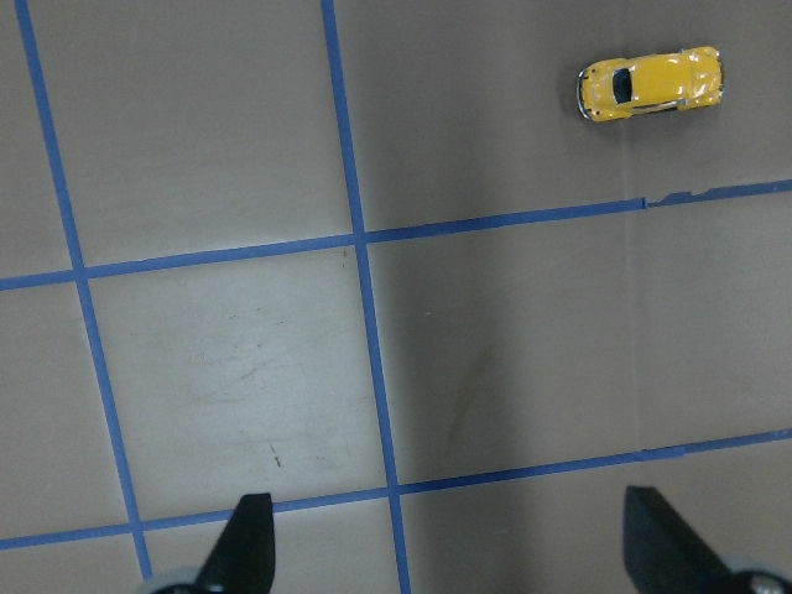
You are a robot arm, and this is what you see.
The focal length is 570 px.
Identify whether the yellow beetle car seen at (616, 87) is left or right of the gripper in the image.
right
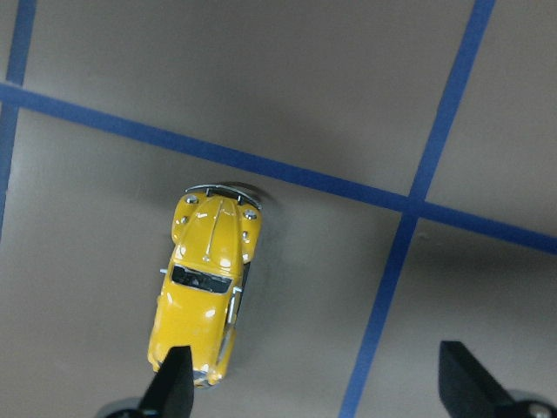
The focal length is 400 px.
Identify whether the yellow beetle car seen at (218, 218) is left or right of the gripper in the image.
left
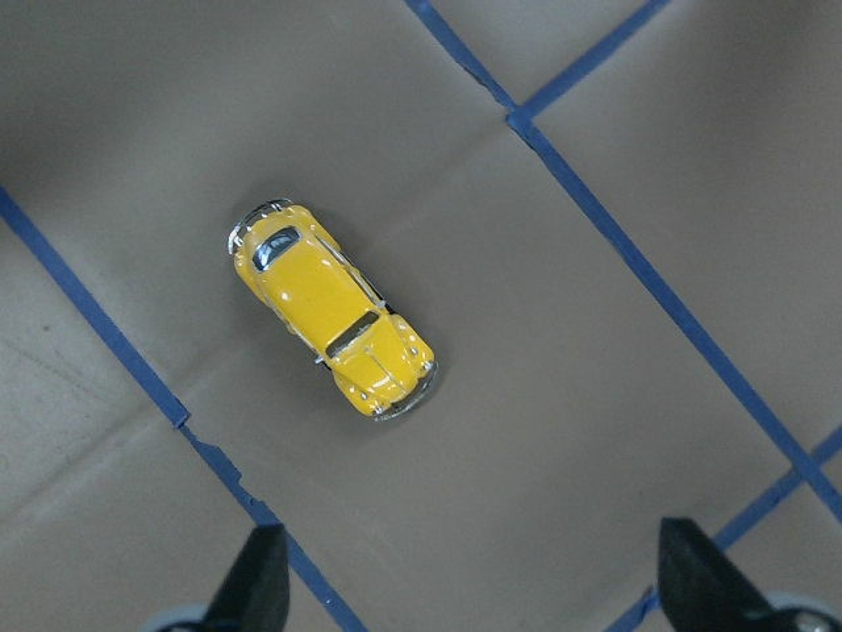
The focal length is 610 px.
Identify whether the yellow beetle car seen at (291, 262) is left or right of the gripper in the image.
left
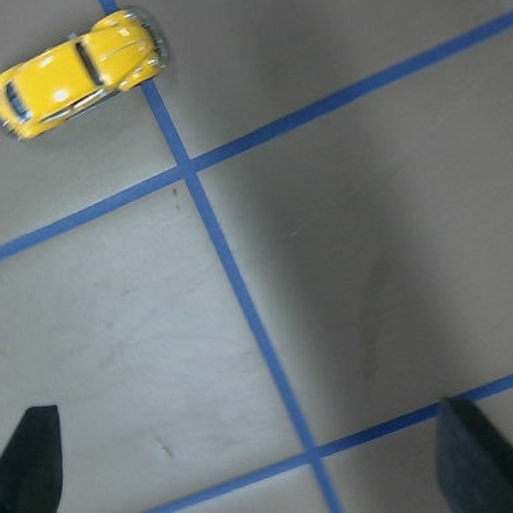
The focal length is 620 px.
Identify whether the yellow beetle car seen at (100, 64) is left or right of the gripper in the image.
left
